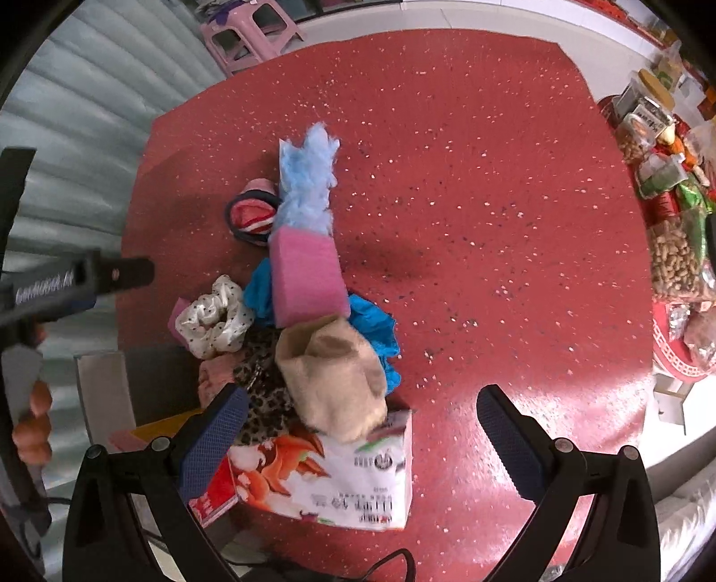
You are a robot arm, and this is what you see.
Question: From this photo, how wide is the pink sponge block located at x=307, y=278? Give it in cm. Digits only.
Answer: 4.7

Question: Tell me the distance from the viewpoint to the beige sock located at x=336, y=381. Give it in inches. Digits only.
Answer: 5.5

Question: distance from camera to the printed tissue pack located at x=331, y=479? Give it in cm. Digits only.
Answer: 17.2

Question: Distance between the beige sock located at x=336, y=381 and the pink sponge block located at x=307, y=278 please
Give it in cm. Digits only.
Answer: 6.9

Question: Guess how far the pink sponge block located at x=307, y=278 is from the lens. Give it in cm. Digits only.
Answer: 17.3

